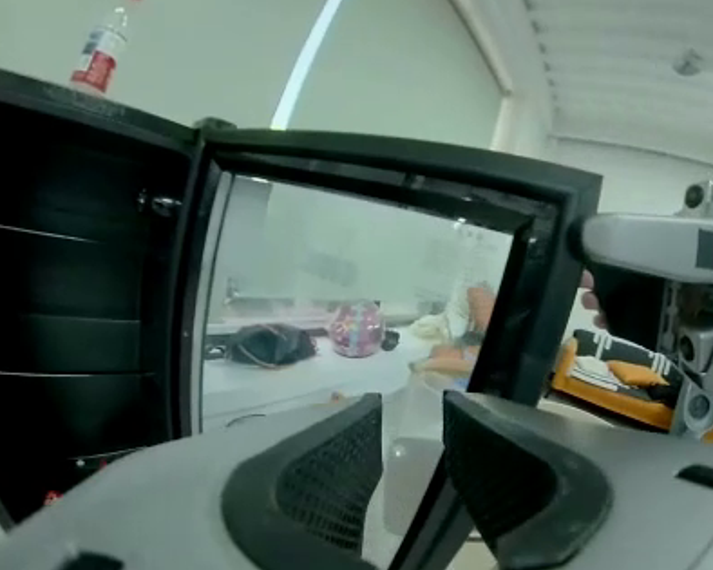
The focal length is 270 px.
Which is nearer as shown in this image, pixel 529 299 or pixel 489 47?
pixel 529 299

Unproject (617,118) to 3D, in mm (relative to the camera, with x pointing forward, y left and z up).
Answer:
(1695, -2601, 1680)

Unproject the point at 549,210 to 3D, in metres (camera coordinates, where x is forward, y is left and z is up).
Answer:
(0.119, -0.101, 0.039)

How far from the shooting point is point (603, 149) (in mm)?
2003

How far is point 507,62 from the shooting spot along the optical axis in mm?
1519

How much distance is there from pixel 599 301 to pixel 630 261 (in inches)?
3.08

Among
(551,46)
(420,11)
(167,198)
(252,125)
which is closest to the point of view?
(167,198)

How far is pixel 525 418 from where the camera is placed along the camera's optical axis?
2.70 inches

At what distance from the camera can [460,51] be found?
1327 mm

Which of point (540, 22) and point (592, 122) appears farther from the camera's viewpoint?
point (592, 122)

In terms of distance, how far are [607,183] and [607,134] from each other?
550 mm

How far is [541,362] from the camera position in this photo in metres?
0.126

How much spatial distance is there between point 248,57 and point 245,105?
0.557 feet

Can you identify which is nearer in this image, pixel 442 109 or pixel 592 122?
pixel 442 109

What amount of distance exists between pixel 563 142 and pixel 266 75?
10.278 feet

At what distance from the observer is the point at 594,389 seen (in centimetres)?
165.5

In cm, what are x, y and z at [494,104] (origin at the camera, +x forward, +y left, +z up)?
(180.1, -111.4, 151.7)

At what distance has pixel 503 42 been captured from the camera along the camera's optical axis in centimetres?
134.9

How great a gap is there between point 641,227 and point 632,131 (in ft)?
11.504

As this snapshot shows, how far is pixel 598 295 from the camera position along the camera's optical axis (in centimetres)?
15.0

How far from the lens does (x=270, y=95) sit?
2.737 feet

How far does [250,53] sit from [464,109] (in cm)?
144.4

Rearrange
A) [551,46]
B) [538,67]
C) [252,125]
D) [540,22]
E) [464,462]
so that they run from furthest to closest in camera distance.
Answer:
1. [538,67]
2. [551,46]
3. [540,22]
4. [252,125]
5. [464,462]
